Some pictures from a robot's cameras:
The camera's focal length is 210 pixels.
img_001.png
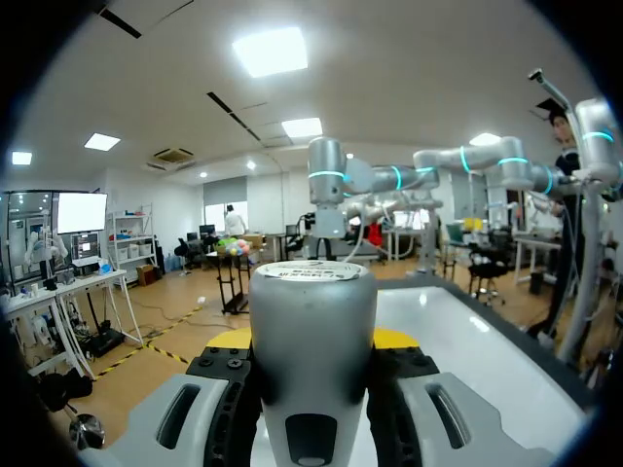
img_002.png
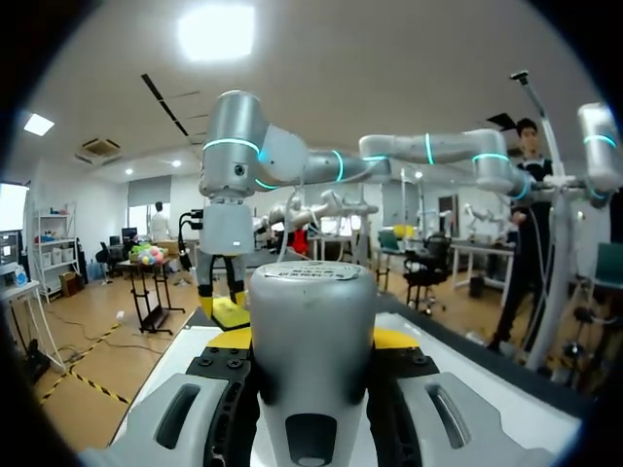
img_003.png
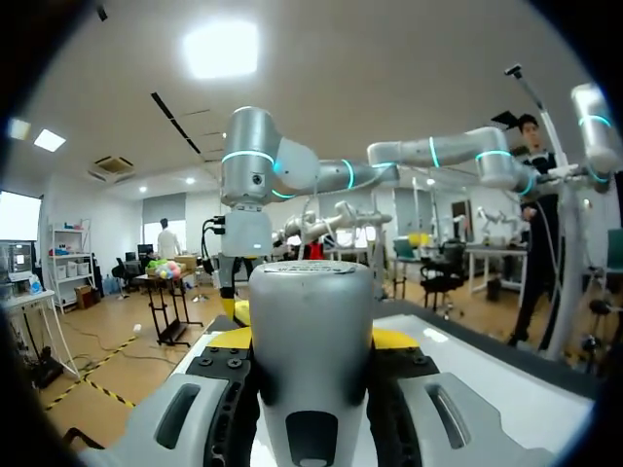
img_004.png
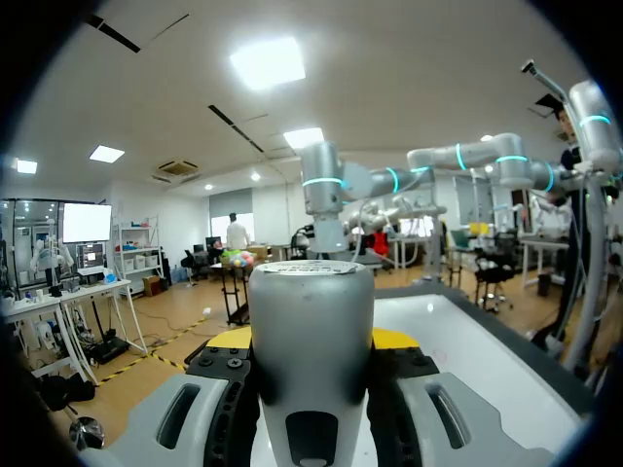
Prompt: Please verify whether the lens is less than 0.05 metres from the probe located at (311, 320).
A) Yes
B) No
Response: B

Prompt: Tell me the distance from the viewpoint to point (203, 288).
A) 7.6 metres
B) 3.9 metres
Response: B

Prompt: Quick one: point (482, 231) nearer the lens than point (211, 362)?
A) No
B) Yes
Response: A

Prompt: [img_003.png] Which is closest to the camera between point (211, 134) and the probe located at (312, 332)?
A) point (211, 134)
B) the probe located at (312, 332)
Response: B

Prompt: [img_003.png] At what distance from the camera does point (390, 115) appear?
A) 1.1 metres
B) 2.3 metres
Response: B

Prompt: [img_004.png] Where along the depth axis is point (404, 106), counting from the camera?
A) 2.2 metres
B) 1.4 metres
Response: A

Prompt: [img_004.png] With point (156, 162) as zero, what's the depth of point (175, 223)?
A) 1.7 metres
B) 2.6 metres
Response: A

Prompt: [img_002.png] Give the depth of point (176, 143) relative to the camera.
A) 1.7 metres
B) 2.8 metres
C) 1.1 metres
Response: B

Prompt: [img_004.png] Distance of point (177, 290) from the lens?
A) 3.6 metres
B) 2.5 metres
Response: A

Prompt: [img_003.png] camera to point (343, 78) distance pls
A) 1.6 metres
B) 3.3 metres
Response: A

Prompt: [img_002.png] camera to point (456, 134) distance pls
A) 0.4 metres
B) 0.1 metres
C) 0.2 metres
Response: A

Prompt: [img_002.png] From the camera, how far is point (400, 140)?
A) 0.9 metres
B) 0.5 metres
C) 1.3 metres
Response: B

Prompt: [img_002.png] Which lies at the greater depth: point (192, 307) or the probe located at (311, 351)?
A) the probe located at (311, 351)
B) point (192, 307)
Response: B

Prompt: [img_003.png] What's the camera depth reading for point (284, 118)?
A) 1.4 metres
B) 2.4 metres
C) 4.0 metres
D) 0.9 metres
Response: B

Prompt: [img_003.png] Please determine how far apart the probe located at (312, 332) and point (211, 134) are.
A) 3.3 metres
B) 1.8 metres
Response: A

